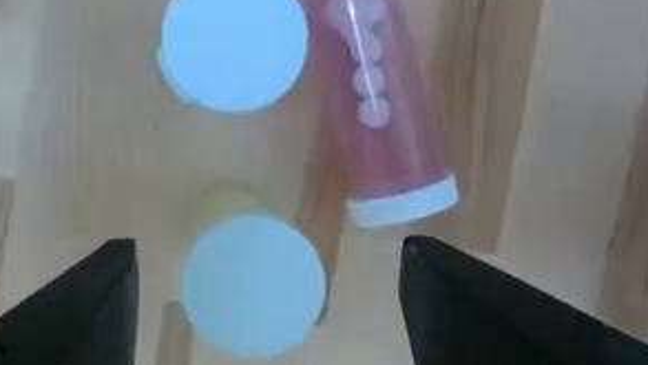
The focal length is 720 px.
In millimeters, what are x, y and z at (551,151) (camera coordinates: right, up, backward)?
(60, 9, -205)

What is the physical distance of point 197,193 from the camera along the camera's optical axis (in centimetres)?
18.7

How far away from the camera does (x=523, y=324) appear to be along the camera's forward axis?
0.264 ft

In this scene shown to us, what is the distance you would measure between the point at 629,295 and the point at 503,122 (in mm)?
61

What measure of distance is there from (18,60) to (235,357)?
0.10m

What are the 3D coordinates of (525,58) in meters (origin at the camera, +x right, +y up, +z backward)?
(0.052, 0.033, -0.201)

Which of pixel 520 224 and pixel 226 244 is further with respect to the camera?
pixel 520 224

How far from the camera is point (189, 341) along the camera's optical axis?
191 mm

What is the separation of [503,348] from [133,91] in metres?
0.13

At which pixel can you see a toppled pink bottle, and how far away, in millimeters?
[379,107], 184 millimeters

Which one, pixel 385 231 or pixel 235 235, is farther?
pixel 385 231

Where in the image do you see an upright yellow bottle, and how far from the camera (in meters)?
(253, 284), 0.129 meters

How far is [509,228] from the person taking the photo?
206 millimetres

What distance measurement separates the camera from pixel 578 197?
0.684 ft

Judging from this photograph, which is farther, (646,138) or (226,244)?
(646,138)

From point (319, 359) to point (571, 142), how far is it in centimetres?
9.0

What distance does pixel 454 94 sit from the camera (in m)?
0.20

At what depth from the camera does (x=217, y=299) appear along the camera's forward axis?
0.13 meters

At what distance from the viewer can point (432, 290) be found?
3.84 inches
